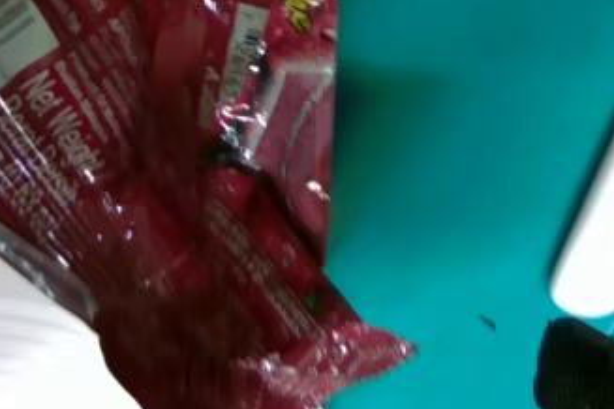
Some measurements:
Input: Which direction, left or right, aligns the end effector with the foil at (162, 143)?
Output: left
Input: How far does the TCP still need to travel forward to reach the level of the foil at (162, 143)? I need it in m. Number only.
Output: 0.012
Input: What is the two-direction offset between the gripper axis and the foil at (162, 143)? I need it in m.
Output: 0.014 left, then 0.029 up
